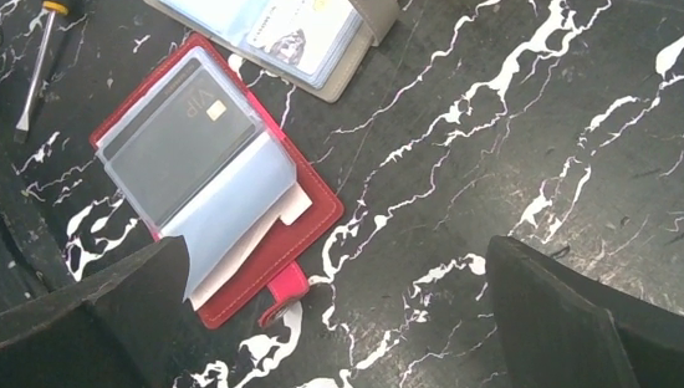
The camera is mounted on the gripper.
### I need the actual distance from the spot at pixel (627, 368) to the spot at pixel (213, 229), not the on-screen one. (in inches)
10.1

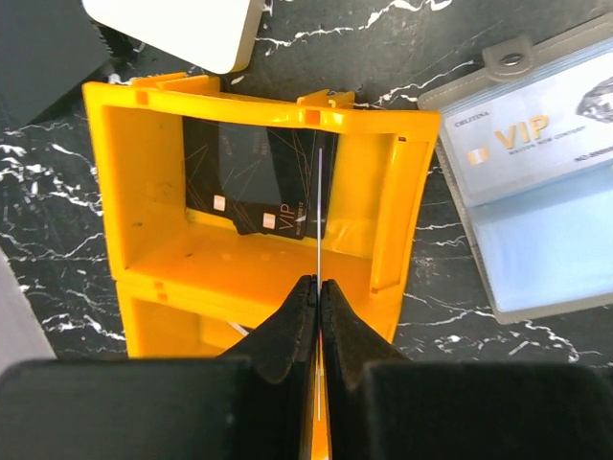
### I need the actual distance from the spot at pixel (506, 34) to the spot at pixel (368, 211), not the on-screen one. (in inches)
5.0

